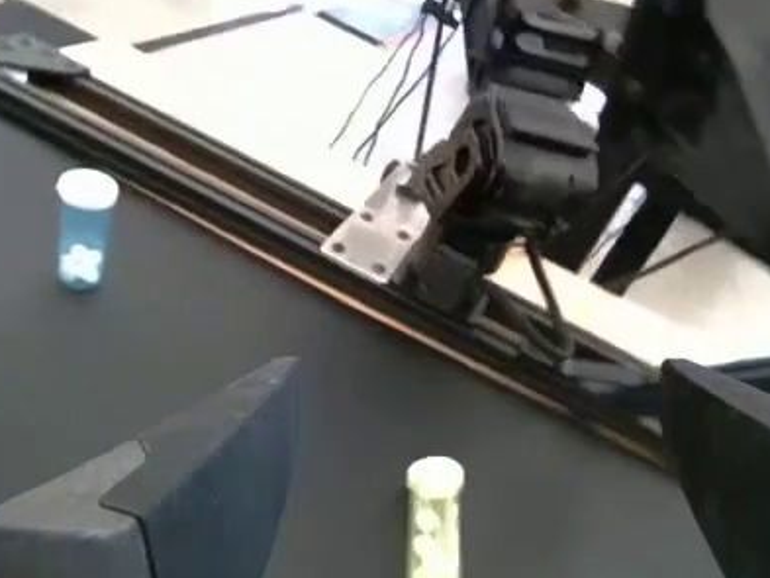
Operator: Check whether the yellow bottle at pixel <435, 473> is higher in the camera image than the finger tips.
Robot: No.
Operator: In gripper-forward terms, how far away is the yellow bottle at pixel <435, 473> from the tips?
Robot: For the fingertips to be even with the yellow bottle at pixel <435, 473>, the arm must advance 6.4 inches.
